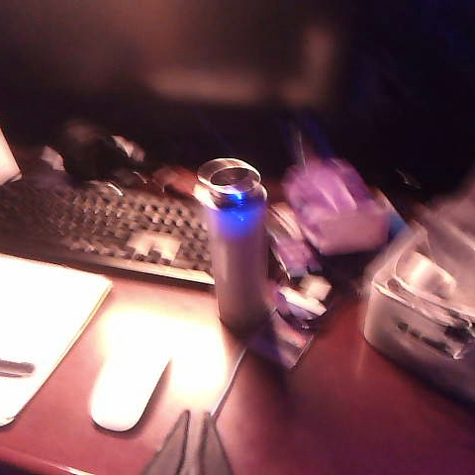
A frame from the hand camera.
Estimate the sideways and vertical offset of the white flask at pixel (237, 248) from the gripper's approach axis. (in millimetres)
3 right; 163 down
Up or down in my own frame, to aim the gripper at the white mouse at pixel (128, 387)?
down
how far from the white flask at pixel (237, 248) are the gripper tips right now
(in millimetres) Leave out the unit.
387
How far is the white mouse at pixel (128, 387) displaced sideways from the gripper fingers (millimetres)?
115 left
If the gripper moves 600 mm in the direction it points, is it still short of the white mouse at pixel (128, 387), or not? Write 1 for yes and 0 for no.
0
